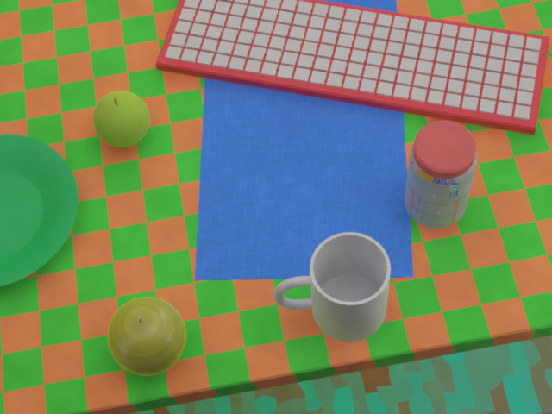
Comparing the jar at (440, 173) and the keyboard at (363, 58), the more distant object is the keyboard.
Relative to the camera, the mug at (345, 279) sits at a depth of 1051 mm.
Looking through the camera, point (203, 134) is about 1151 mm away.
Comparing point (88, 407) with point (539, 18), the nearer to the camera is point (88, 407).
